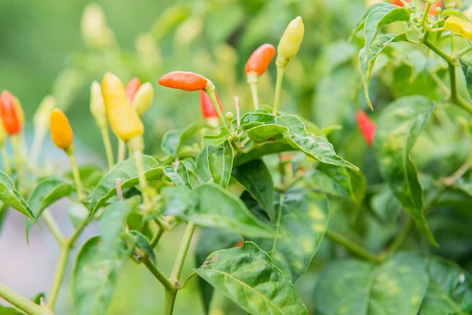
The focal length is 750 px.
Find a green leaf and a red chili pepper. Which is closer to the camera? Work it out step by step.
Green leaf: pixel (399, 151), depth ≈ 38.7 cm
Red chili pepper: pixel (183, 81), depth ≈ 33.7 cm
Depths: 33.7 < 38.7
Answer: red chili pepper
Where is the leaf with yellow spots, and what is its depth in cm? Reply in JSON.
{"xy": [293, 228], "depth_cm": 35.5}
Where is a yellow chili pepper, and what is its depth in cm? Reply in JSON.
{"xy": [120, 109], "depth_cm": 31.3}
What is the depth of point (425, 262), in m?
0.422
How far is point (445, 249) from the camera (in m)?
0.516
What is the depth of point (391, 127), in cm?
39.8
